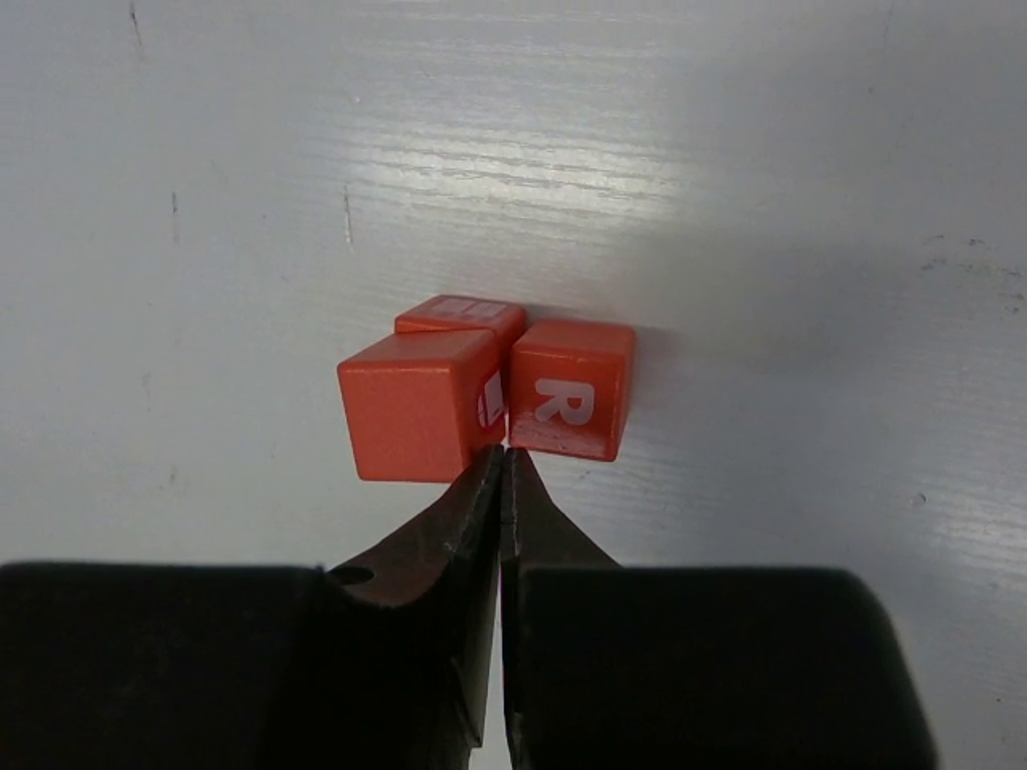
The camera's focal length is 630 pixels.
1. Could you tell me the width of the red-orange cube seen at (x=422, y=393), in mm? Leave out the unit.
37
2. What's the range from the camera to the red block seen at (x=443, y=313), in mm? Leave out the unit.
172
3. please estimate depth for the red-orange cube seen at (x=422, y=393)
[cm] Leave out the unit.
13.7
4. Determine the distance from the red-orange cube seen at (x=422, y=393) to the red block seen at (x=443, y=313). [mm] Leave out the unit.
41
